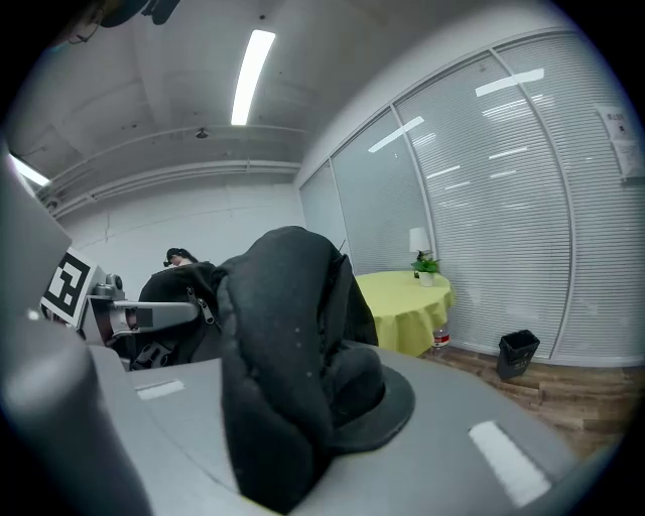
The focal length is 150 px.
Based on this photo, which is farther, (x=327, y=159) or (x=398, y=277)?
(x=327, y=159)

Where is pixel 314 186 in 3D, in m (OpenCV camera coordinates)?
(-0.136, -1.260, 2.533)

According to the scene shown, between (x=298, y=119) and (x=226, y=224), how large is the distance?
8.053ft

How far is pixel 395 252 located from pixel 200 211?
125.77 inches

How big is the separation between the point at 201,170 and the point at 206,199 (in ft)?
1.900

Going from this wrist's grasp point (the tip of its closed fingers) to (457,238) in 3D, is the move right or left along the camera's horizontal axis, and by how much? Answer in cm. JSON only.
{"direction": "right", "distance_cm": 109.4}

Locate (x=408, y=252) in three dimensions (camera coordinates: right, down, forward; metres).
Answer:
(0.853, -0.060, 1.395)

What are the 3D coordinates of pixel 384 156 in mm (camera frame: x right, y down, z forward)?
(651, -1074, 1367)

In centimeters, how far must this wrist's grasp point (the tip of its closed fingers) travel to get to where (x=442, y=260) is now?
146.3

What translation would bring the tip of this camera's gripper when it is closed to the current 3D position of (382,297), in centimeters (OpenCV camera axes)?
(37.5, 19.0, 78.0)

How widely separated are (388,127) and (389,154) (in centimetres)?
30.9

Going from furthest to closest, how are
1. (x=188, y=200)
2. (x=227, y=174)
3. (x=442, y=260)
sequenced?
(x=227, y=174), (x=188, y=200), (x=442, y=260)

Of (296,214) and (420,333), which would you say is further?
(296,214)

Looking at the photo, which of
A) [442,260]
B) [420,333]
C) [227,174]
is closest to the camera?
[420,333]

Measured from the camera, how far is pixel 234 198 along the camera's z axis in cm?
259.2

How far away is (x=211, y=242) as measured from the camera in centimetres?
234.3

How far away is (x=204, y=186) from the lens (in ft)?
7.565

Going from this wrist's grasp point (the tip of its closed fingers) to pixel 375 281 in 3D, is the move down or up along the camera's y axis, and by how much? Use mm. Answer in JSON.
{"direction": "down", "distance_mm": 153}

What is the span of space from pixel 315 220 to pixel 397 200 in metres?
1.589

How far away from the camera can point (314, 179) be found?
2.489 m

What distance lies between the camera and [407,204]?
4.270 ft

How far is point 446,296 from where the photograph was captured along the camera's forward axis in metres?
0.689

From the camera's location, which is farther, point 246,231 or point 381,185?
point 246,231

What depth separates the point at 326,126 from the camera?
192.9 cm

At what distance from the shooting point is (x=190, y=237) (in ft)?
7.128

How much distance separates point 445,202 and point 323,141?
2025 millimetres

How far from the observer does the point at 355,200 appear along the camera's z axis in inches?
72.73
